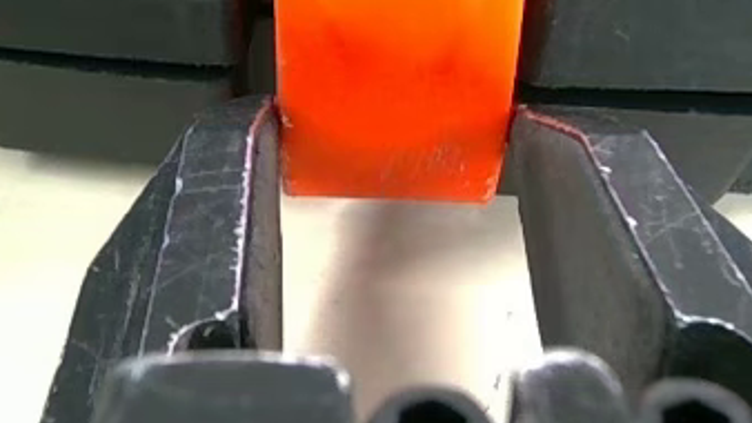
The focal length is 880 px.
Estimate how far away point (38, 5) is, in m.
0.103
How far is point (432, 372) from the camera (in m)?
0.117
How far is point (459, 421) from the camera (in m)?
0.056
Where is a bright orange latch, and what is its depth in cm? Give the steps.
Position in the image: (397, 56)
Edge pixels: (277, 55), (518, 63)
Span in pixels = √((518 − 277)² + (63 − 55)²) = 241 px
Actual span ≈ 2.7 cm
Distance from the camera = focal length × actual span / span in pixels = 880 × 2.7 / 241 = 9.9 cm
